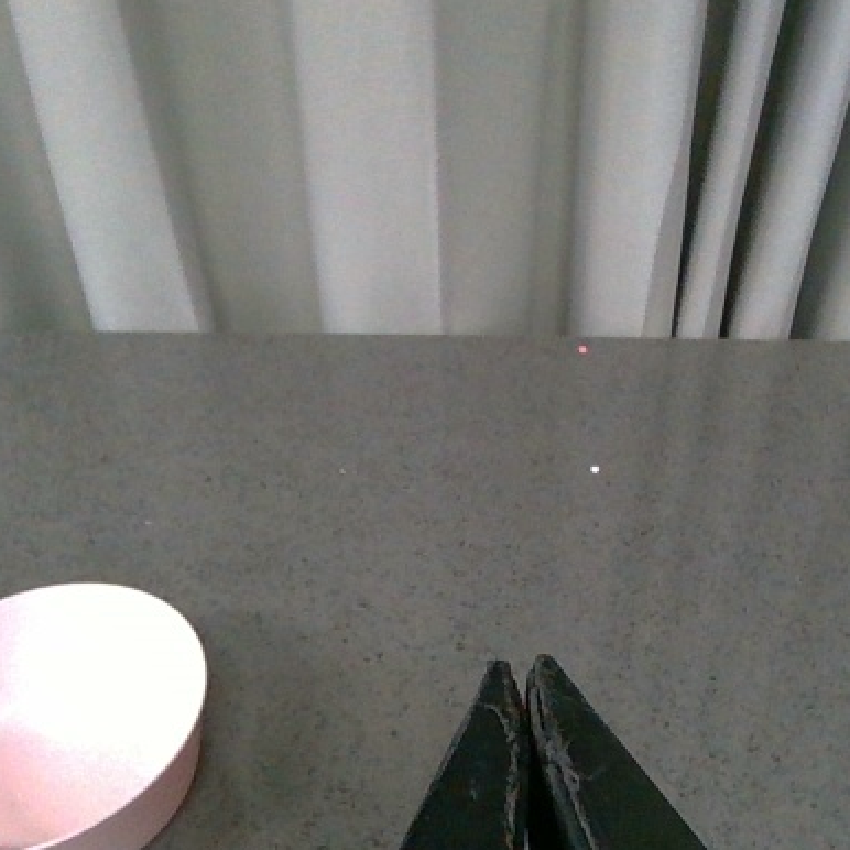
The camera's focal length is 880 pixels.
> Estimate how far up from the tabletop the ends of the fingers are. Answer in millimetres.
I'd estimate 213 millimeters.
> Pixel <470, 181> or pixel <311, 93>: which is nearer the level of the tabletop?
It's pixel <470, 181>.
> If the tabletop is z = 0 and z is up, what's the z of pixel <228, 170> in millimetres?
Its height is 117 millimeters.
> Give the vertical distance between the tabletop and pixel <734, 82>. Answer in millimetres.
It's 186 millimeters up.
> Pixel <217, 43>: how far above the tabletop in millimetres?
It's 198 millimeters up.
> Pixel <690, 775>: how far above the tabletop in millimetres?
Its height is 0 millimeters.
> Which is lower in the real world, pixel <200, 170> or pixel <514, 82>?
Pixel <200, 170> is lower.
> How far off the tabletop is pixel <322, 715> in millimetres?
It's 0 millimeters up.
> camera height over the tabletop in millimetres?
It's 290 millimeters up.
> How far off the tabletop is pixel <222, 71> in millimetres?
Its height is 182 millimeters.
